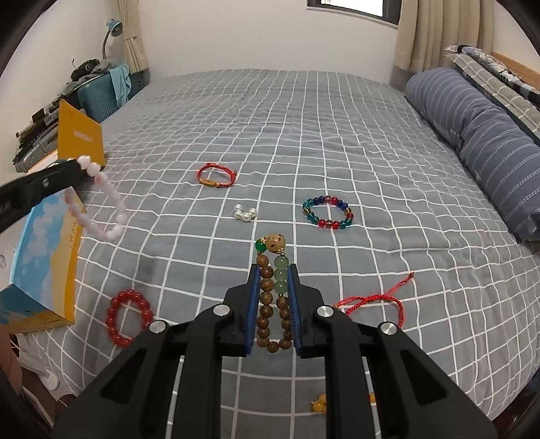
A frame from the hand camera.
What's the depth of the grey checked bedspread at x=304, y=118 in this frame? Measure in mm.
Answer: 556 millimeters
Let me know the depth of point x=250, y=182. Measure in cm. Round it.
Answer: 33 centimeters
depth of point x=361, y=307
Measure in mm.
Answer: 195 millimeters
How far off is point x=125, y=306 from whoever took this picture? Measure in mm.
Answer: 186 millimeters
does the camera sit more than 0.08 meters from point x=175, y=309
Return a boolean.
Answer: True
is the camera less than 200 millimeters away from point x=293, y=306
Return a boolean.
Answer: True
